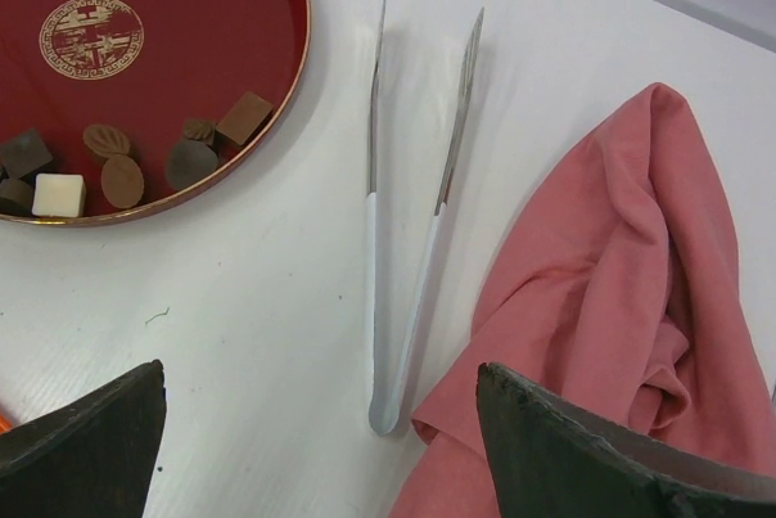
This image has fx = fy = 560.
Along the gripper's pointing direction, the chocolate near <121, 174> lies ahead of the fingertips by 19.5 cm.
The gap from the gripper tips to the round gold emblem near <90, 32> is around 35.1 cm.
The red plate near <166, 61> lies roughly 31.5 cm from the fingertips.
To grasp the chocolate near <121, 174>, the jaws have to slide left.
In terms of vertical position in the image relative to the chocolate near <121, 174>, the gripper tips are further down.
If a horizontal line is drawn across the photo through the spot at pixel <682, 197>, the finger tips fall below it.
